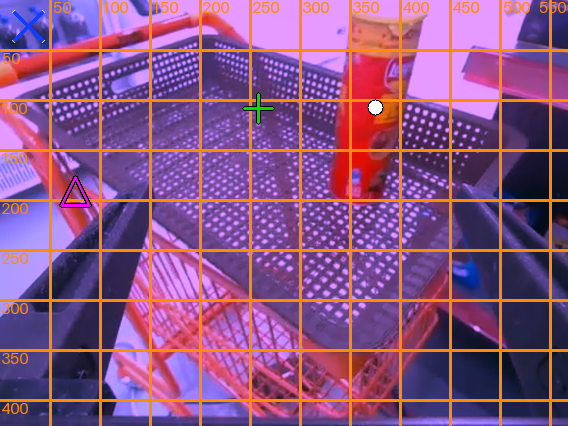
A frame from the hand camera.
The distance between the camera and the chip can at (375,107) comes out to 0.36 m.
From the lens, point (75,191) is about 0.49 m away.
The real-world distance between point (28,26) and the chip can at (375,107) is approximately 1.52 m.
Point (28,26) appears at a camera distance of 1.36 m.
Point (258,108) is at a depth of 0.59 m.
